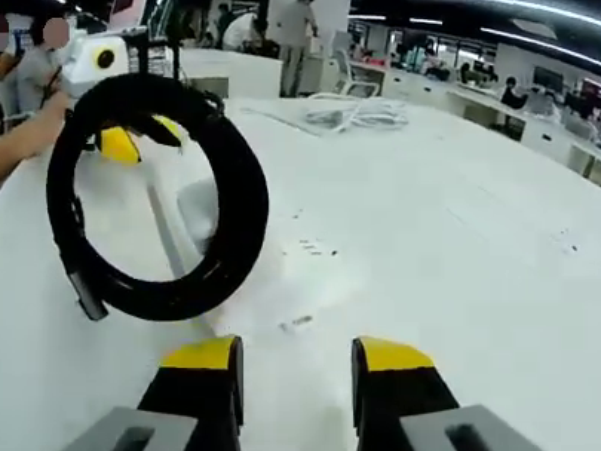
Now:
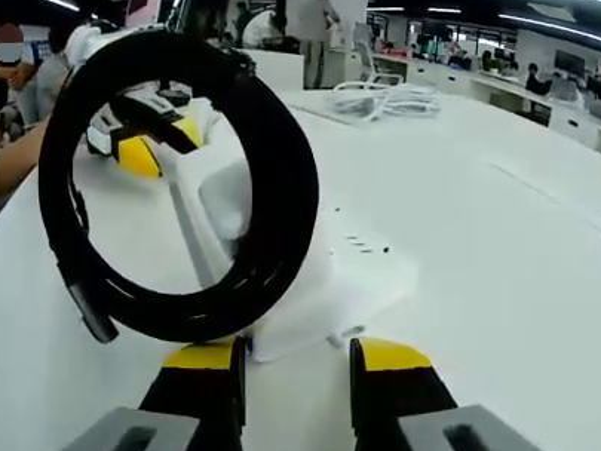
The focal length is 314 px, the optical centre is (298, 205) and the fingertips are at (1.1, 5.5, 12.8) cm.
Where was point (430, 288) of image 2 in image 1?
[374, 286]
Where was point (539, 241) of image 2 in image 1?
[487, 252]
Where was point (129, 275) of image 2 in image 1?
[120, 267]
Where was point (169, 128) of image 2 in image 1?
[151, 121]
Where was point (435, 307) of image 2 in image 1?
[377, 304]
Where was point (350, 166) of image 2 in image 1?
[313, 174]
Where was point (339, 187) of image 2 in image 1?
[298, 194]
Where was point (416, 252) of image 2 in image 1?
[364, 255]
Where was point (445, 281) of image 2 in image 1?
[389, 281]
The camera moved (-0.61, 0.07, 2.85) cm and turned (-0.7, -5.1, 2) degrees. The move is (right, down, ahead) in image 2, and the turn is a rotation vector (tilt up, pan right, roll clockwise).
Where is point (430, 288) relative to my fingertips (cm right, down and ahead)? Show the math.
Match in image 1: (374, 286)
Lens distortion: too large to triangulate
Depth ≈ 16.7 cm
Right of the camera ≈ 7.7 cm
Down from the camera ≈ 4.8 cm
From the fingertips = (right, down, depth) − fingertips = (7.7, 4.8, 16.7) − (1.1, 5.5, 12.8) = (6.6, -0.7, 3.9) cm
Between the fingers? no
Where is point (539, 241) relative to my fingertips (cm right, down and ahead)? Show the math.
Match in image 1: (487, 252)
Lens distortion: too large to triangulate
Depth ≈ 20.7 cm
Right of the camera ≈ 20.4 cm
Down from the camera ≈ 3.1 cm
From the fingertips = (right, down, depth) − fingertips = (20.4, 3.1, 20.7) − (1.1, 5.5, 12.8) = (19.3, -2.4, 7.9) cm
Between the fingers? no
